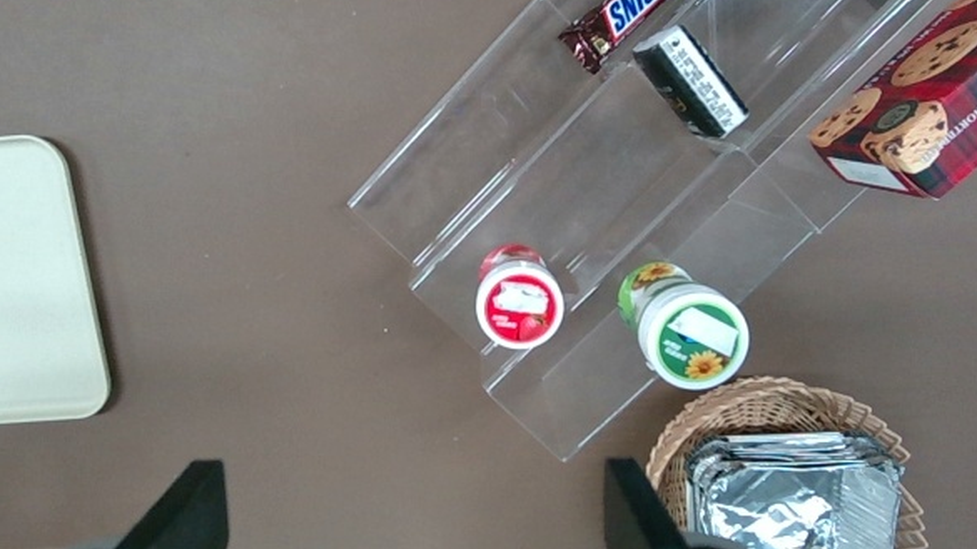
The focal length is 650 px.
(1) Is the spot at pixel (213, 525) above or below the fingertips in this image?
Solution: Below.
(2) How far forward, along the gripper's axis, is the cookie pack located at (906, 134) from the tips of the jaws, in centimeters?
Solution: Approx. 17.8 centimeters.
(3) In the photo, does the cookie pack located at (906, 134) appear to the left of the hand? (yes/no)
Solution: No.
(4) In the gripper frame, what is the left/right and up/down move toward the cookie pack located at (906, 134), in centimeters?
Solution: Right 23.3 centimeters, up 8.6 centimeters.
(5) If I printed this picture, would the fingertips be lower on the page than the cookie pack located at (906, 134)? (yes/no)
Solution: Yes.
